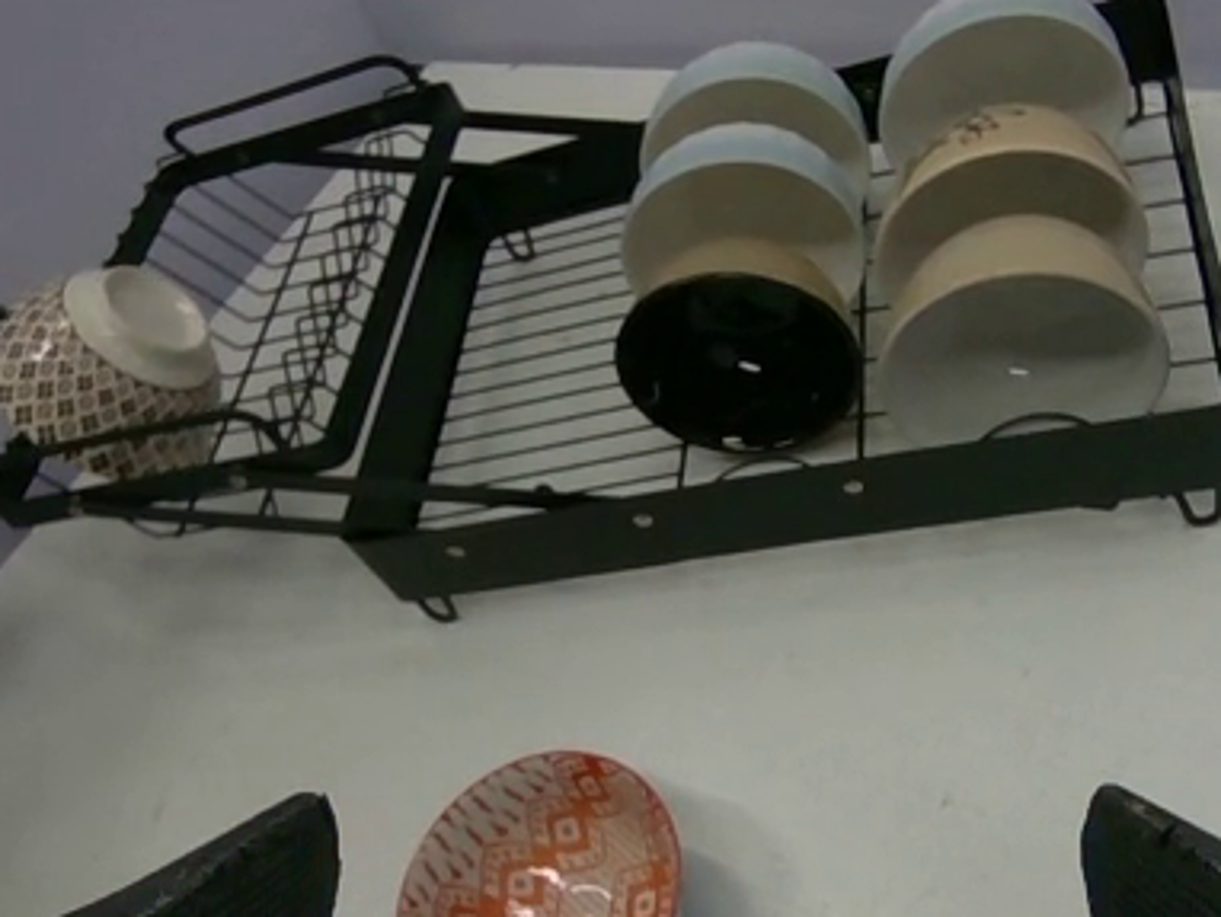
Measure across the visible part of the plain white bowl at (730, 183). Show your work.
Real size ≈ 10.6 cm
Opposite edges: (631, 209), (861, 213)
Size in pixels = sqrt((861 - 631)^2 + (213 - 209)^2) = 230 px
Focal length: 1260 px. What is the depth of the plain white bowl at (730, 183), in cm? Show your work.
Depth = focal length * real size / size in pixels = 1260 * 10.6 / 230 = 58.1 cm
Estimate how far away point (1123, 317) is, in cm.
48.0
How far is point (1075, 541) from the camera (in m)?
0.538
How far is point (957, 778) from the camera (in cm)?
49.7
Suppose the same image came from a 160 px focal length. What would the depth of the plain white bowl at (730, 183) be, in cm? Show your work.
Depth = focal length * real size / size in pixels = 160 * 10.6 / 230 = 7.4 cm
